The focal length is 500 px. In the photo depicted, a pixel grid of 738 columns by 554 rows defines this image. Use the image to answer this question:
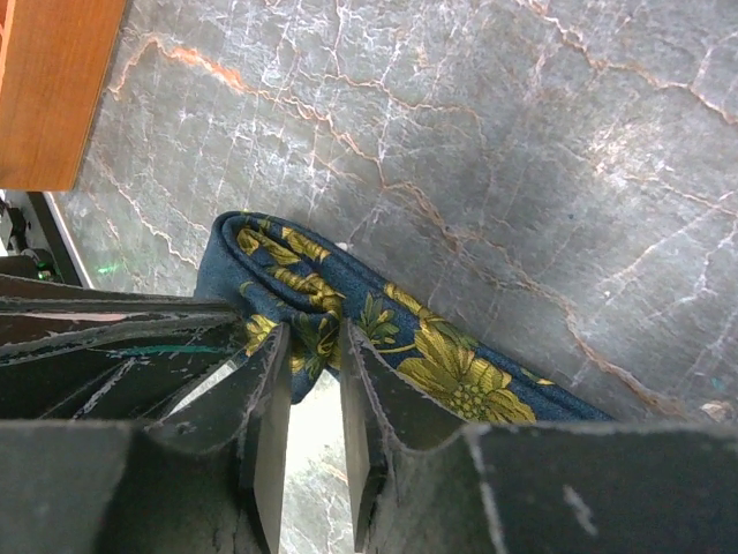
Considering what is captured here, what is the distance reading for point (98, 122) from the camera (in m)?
0.268

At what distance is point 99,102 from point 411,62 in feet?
0.668

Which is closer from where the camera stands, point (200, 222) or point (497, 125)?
point (497, 125)

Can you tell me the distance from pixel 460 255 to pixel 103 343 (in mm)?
96

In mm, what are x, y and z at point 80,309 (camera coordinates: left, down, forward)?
(71, 8, 116)

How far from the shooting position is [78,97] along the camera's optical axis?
257mm

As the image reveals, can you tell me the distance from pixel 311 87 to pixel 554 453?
0.521 ft

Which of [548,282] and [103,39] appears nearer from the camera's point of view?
[548,282]

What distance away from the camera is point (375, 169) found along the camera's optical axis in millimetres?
157

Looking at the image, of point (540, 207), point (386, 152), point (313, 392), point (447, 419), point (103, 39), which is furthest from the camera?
point (103, 39)

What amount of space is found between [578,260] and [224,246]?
0.333ft

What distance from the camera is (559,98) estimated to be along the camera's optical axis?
0.124m

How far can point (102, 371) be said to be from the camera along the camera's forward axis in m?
0.118

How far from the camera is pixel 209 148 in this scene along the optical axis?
208mm

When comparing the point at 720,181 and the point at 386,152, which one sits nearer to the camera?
the point at 720,181

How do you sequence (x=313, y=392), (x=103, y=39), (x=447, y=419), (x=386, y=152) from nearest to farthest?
(x=447, y=419)
(x=386, y=152)
(x=313, y=392)
(x=103, y=39)

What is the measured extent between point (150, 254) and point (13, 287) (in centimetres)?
13.8

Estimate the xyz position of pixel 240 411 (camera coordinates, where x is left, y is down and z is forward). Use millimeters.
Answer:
(22, 23, 82)

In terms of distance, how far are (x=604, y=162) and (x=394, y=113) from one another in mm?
60

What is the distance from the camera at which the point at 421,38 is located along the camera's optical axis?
144 mm

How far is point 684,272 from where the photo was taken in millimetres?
112

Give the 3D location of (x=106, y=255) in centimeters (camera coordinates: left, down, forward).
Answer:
(15.3, -1.2, 27.6)

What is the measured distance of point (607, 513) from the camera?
32mm
